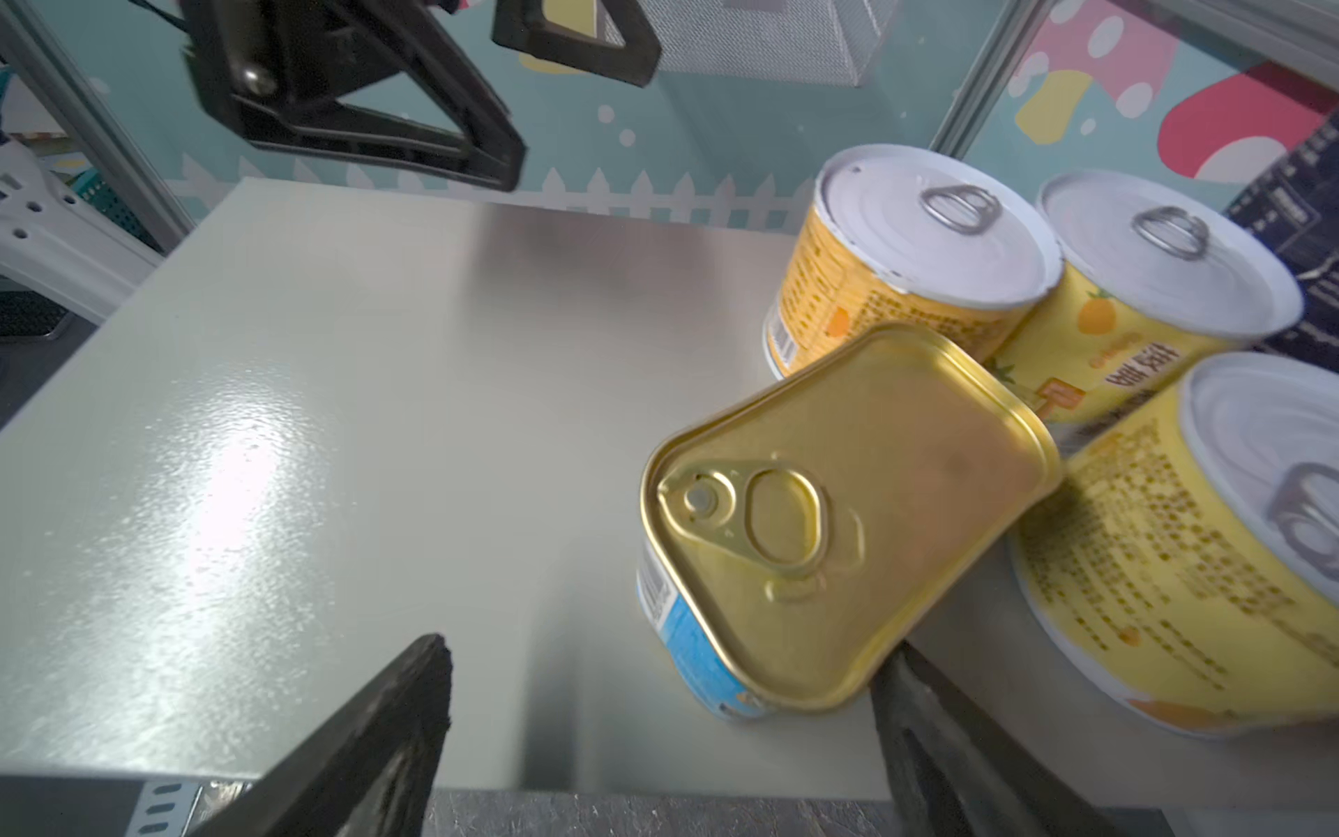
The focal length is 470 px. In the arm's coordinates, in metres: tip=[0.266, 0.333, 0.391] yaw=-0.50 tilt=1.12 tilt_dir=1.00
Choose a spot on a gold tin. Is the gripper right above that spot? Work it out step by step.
Gold tin: pixel (825, 503)
Going straight down, the gripper lands at: (636, 692)
Offset right in the picture ~ 0.033 m
Offset up in the picture ~ 0.025 m
Picture right, in the arm's axes = (cos(yaw), sin(yaw)) = (cos(-0.50), sin(-0.50)) = (0.878, -0.479)
Picture up, in the arm's axes = (-sin(yaw), cos(yaw)) = (0.479, 0.878)
Move = offset right * picture right + offset up * picture up = 0.033 * (0.878, -0.479) + 0.025 * (0.479, 0.878) = (0.041, 0.006) m
Target = tip + move = (0.266, 0.333) + (0.041, 0.006) = (0.307, 0.339) m
Distance to move = sqrt(0.041**2 + 0.006**2) = 0.041 m
Lined up (within 0.02 m)? 0.041 >= 0.02, so no
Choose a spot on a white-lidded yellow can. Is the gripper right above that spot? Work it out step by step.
White-lidded yellow can: pixel (923, 245)
Going straight down, the gripper lands at: (636, 692)
Offset right in the picture ~ 0.077 m
Offset up in the picture ~ 0.100 m
Picture right, in the arm's axes = (cos(yaw), sin(yaw)) = (cos(-0.50), sin(-0.50)) = (0.878, -0.479)
Picture up, in the arm's axes = (-sin(yaw), cos(yaw)) = (0.479, 0.878)
Move = offset right * picture right + offset up * picture up = 0.077 * (0.878, -0.479) + 0.100 * (0.479, 0.878) = (0.116, 0.051) m
Target = tip + move = (0.266, 0.333) + (0.116, 0.051) = (0.382, 0.384) m
Distance to move = sqrt(0.116**2 + 0.051**2) = 0.127 m
Lined up (within 0.02 m)? 0.127 >= 0.02, so no
